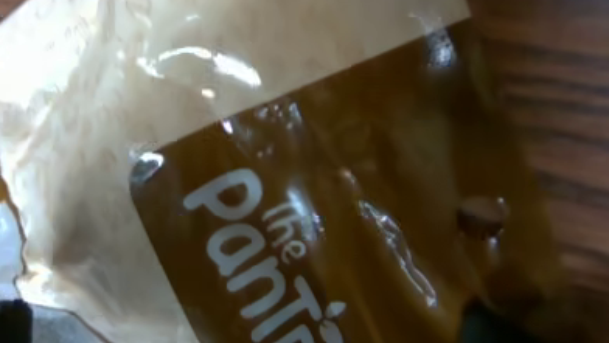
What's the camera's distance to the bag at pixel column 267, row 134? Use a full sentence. Along the camera's viewing axis, the bag at pixel column 267, row 134 is 3.4 inches out.
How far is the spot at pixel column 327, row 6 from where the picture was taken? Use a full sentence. From the viewpoint of this photo, the spot at pixel column 327, row 6 is 3.3 inches away.
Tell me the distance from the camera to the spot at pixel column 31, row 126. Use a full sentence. The depth of the spot at pixel column 31, row 126 is 4.1 inches.
